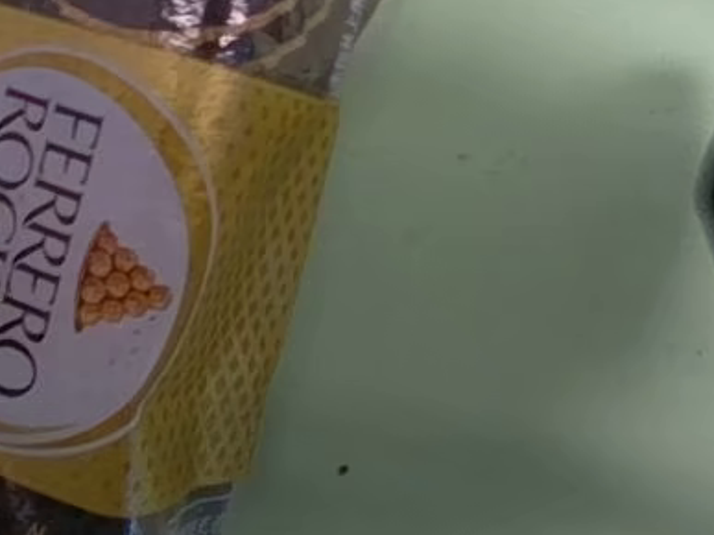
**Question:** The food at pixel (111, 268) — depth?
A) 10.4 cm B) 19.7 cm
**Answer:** A

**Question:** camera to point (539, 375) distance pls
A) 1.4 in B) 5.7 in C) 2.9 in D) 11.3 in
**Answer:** B

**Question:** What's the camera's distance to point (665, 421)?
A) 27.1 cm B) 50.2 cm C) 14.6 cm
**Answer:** C

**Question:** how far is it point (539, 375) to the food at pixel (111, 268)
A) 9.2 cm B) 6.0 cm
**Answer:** B

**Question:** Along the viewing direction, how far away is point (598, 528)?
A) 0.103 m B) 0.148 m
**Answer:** B

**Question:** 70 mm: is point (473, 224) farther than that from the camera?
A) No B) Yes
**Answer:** B

